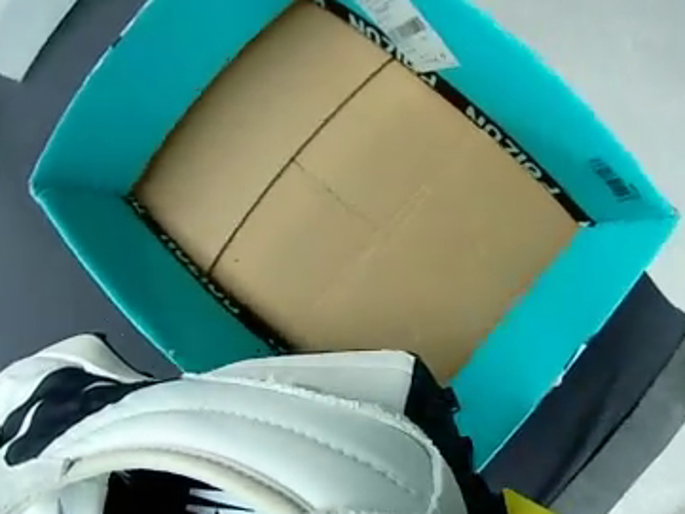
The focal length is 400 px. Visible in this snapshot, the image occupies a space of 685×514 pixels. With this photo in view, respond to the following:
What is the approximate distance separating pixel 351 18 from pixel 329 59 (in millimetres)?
48

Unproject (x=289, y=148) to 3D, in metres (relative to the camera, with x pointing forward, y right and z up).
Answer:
(0.377, -0.056, 0.104)

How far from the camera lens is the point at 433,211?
0.36 metres

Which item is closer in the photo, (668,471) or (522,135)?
(522,135)

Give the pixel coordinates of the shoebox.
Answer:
(137, 124)

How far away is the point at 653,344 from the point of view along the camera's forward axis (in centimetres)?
33.3

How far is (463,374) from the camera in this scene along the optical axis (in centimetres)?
33.6

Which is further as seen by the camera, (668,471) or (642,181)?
(668,471)

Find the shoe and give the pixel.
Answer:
[213,505]

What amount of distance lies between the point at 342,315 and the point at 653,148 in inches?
51.57

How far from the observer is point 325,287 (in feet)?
1.22

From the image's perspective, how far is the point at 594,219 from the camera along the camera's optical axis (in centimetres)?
29.8

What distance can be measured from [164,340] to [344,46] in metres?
0.31

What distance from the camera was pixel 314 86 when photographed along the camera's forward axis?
375 millimetres

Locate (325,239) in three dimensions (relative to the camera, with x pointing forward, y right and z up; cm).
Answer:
(37.2, -1.6, 1.6)

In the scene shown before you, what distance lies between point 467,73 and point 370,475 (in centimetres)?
29.7

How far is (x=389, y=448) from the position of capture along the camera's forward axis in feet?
0.25

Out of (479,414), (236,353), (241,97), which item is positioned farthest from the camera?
(241,97)

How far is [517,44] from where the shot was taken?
20.7 centimetres
